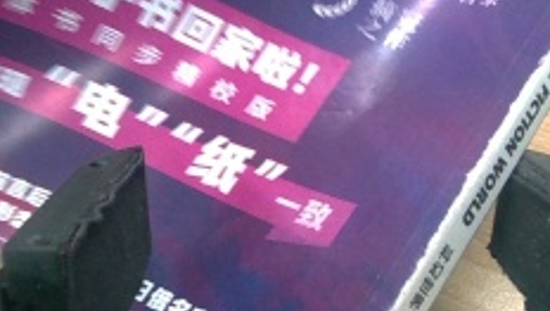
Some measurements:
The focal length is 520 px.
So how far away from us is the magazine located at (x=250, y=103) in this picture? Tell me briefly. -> Close to 118mm.
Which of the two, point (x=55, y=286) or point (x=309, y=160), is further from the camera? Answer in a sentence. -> The more distant is point (x=309, y=160).
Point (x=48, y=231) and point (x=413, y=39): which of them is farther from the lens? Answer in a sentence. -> Point (x=413, y=39) is deeper.
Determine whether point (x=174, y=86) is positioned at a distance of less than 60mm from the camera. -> no
